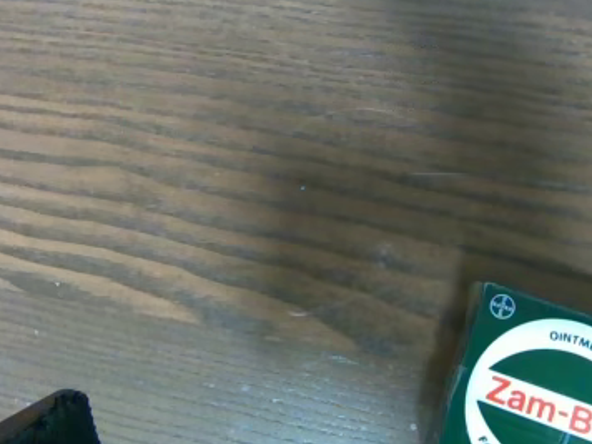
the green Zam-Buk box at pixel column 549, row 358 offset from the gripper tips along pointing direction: 5.7 cm
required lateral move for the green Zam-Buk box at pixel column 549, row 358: right
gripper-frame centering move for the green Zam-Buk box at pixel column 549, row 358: right: 6.5 cm; down: 3.5 cm
